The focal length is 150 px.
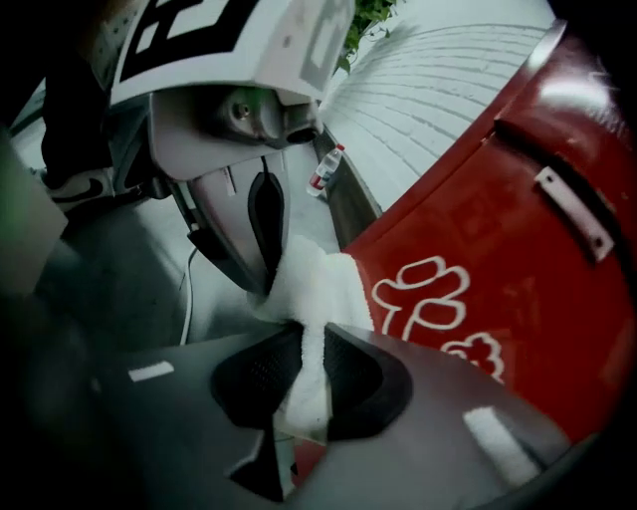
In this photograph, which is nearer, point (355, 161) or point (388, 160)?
point (388, 160)

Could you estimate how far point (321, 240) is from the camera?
0.492 m

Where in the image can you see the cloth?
(318, 290)

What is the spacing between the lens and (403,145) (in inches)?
14.71

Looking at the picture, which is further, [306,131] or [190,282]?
[190,282]

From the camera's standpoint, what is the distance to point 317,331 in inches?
3.85

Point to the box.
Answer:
[498,250]

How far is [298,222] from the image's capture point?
0.504 metres

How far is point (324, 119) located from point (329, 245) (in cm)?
146.6

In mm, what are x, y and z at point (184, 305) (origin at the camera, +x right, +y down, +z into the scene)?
(-223, 95, 197)

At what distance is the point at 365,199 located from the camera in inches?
16.63

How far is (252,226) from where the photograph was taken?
7.8 cm

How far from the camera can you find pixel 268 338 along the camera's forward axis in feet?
0.228

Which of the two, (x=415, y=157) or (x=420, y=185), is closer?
(x=420, y=185)

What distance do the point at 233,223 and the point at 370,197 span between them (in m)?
0.444

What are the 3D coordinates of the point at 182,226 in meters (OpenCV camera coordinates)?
(-0.299, -0.051, 0.268)

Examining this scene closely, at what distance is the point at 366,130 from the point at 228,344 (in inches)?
32.21

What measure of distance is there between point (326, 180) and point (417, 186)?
1.796 feet

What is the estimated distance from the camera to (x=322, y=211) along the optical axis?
59.6 cm
